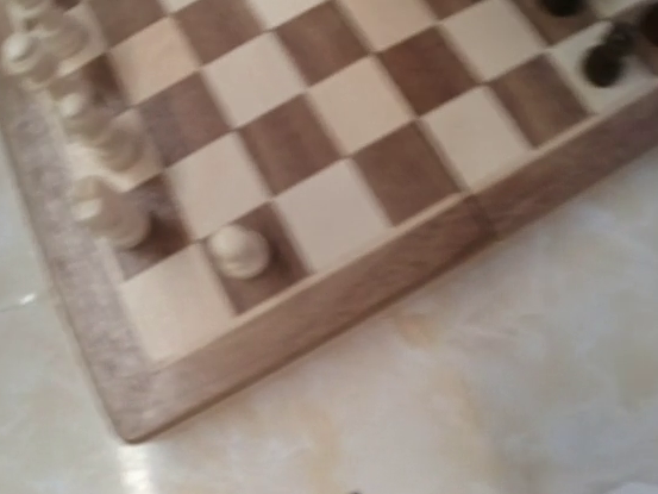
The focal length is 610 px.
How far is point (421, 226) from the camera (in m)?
0.20
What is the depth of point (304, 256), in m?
0.20
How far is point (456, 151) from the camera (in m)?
0.21
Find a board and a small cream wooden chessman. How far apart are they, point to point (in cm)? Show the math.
Board: at (369, 98), depth ≈ 21.6 cm
Small cream wooden chessman: at (110, 216), depth ≈ 18.5 cm
Difference in the image plane ≈ 9.5 cm
Depth difference = 21.6 - 18.5 = 3.1 cm
Straight-line distance = sqrt(difference in the image plane^2 + depth difference^2) = sqrt(9.5^2 + 3.1^2) = 10.0 cm
